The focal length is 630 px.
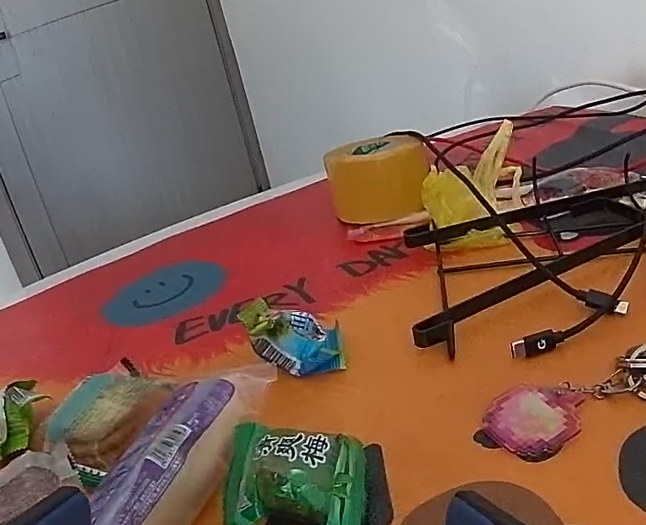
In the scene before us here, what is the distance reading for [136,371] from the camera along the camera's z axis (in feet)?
1.079

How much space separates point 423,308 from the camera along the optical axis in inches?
13.88

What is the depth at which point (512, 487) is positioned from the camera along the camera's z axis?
223 mm

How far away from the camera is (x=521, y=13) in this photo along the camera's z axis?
765mm

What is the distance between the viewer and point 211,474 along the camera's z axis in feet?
0.787

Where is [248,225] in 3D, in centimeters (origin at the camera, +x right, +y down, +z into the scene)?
(-6.3, -3.2, 52.9)

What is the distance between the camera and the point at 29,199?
175.4 cm

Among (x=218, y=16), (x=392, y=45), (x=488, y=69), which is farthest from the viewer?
(x=218, y=16)

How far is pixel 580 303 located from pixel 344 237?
0.192m

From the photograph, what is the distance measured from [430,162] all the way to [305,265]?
0.124m

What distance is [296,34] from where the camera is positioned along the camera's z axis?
1.440 m

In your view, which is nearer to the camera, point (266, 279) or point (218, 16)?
point (266, 279)

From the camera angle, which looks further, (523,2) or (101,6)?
(101,6)

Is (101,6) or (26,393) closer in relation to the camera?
(26,393)

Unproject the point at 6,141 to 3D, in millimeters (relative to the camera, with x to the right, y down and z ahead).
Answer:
(-920, -383, 1672)

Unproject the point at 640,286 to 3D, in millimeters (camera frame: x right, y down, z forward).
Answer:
(181, 9, 327)

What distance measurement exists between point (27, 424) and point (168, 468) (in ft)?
0.383

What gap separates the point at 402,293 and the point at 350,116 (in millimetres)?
1040

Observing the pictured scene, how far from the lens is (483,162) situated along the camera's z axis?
0.407 metres

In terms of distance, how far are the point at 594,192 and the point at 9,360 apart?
429 mm

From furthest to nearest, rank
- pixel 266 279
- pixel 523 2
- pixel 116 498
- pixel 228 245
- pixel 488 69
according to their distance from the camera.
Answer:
pixel 488 69 → pixel 523 2 → pixel 228 245 → pixel 266 279 → pixel 116 498

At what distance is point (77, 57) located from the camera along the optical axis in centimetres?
169.8

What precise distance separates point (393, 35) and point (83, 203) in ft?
3.836
